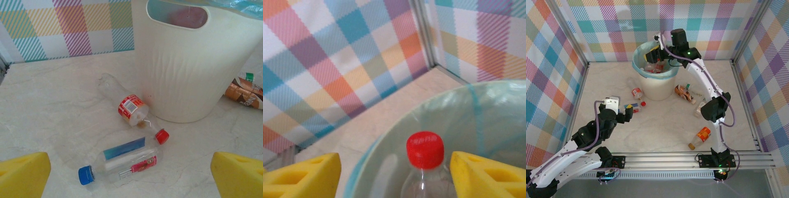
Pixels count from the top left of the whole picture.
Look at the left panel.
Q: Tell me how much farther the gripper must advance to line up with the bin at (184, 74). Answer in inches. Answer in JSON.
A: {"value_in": 8.0}
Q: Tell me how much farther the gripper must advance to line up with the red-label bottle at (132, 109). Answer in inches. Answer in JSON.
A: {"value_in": 9.8}
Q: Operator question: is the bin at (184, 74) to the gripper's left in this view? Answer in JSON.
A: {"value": false}
